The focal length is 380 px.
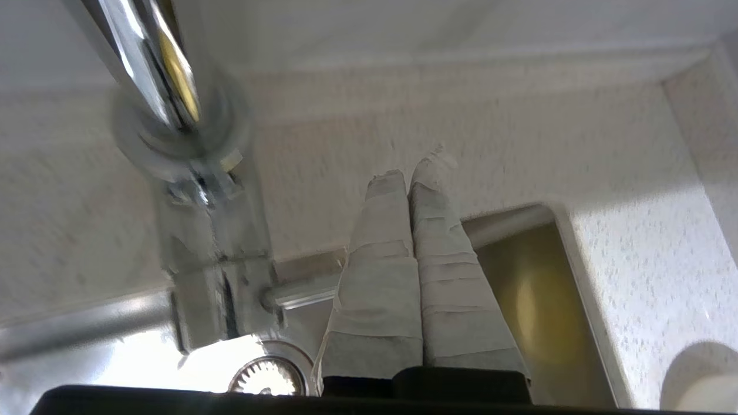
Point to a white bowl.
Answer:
(713, 395)

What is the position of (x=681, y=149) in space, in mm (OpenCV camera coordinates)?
(292, -54, 351)

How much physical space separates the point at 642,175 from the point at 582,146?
0.07 metres

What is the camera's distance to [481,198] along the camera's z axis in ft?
0.93

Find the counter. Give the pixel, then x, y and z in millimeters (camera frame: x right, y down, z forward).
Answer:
[649, 259], at (232, 43, 311)

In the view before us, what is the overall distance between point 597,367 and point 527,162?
0.570ft

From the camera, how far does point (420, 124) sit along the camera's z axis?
28.5 centimetres

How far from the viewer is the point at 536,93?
12.44 inches

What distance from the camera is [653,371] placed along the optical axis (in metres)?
0.29

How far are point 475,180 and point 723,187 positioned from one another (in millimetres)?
244

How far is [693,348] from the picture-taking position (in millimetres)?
299

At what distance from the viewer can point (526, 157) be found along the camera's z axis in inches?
11.84

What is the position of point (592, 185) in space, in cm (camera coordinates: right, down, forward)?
(18.4, -1.8, 31.1)

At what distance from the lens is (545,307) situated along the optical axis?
1.120 ft

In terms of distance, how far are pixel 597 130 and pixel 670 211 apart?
97 mm

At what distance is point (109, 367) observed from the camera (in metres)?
0.36
